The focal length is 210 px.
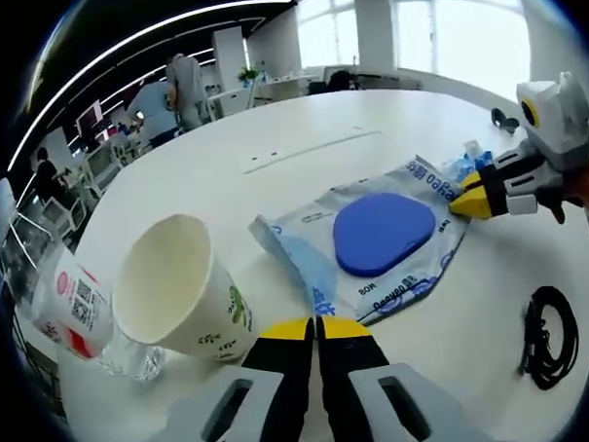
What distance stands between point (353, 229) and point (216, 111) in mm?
2980

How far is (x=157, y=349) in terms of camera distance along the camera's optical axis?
120 mm

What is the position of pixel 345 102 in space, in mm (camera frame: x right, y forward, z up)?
(174, 637, 427)

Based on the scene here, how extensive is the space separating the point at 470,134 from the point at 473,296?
1.724 feet

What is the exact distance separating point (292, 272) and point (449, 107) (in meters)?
1.042

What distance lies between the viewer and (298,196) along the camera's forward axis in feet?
0.788

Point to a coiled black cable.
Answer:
(550, 326)

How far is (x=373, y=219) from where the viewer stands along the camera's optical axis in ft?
0.553

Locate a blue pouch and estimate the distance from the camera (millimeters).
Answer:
(460, 167), 189 millimeters

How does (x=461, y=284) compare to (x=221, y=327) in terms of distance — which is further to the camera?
(x=461, y=284)

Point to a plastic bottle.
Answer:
(69,307)

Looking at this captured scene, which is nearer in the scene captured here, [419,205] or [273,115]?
[419,205]

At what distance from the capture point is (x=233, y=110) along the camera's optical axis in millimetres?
2504

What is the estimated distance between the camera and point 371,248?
0.150 m

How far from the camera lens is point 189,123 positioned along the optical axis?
2.018m

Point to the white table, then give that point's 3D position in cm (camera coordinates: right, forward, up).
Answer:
(269, 185), at (-3.3, 26.8, 4.7)

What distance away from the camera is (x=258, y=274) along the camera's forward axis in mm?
167

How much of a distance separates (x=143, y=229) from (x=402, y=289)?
331 millimetres

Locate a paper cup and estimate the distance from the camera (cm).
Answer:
[176,297], 10.8 cm

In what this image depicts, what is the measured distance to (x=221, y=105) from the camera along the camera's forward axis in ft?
7.899

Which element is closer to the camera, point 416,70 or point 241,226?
point 241,226

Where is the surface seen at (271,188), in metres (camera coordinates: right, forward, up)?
(-0.030, 0.262, 0.042)

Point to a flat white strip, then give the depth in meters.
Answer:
(308, 149), 0.339 meters
